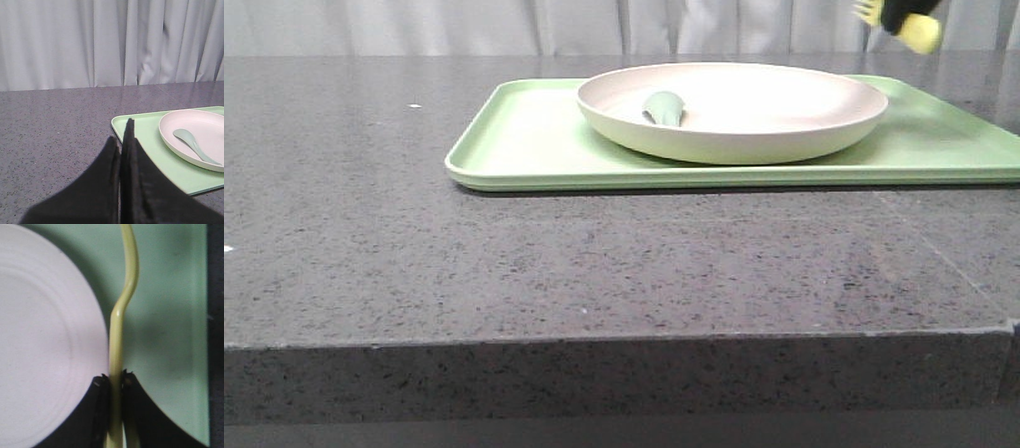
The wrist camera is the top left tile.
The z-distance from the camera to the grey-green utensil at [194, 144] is 48.6 cm.
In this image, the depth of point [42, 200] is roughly 34.3 cm.
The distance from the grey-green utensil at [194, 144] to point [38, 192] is 31.8 cm.
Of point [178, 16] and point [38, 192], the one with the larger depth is point [178, 16].
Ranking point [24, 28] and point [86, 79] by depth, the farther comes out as point [86, 79].
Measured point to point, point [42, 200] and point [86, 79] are 48.2 cm apart.
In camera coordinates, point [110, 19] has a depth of 68.6 cm.
